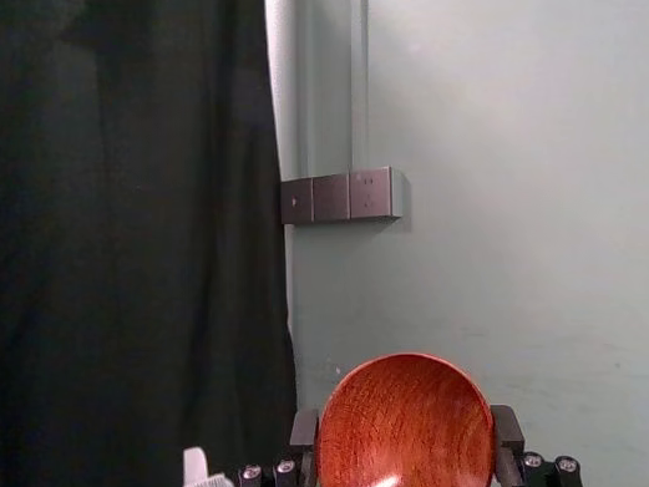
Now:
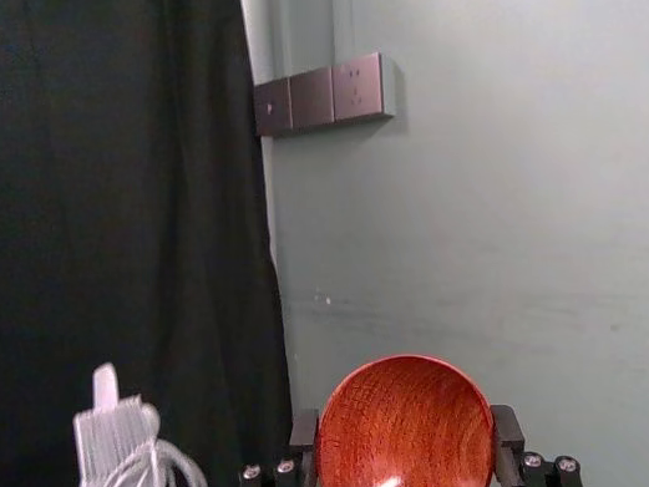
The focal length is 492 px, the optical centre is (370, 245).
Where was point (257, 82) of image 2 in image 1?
[284, 179]
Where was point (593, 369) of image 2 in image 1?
[566, 445]
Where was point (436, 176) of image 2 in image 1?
[435, 270]
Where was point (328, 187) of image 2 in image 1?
[341, 271]
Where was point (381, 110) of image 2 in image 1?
[390, 213]
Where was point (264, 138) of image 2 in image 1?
[287, 227]
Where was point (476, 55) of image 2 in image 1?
[470, 174]
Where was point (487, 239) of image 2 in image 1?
[477, 327]
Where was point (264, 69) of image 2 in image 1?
[290, 169]
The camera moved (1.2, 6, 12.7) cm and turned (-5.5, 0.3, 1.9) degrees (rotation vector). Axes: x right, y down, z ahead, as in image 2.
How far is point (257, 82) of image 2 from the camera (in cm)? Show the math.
In image 1: (284, 179)
Lens distortion: small
Corrected for the turn = (284, 179) rotated by (5.5, -0.3, -1.9) degrees = (277, 133)
Disparity in y = 133 − 82 = 51 px
Pixels from centre = 133 − 245 = -112 px
Depth = (focal length × move down − pixels from centre × move ahead) ÷ disparity = (492 × 6 − (-112) × 12.7) ÷ 51 = (2952 − (-1422.4)) ÷ 51 = 4374.4 ÷ 51 = 85.8 cm
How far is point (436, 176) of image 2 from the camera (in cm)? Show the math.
In image 1: (435, 270)
Lens distortion: small
Corrected for the turn = (435, 270) rotated by (5.5, -0.3, -1.9) degrees = (432, 221)
Disparity in y = 221 − 176 = 45 px
Pixels from centre = 221 − 245 = -24 px
Depth = (focal length × move down − pixels from centre × move ahead) ÷ disparity = (492 × 6 − (-24) × 12.7) ÷ 45 = (2952 − (-304.8)) ÷ 45 = 3256.8 ÷ 45 = 72.4 cm
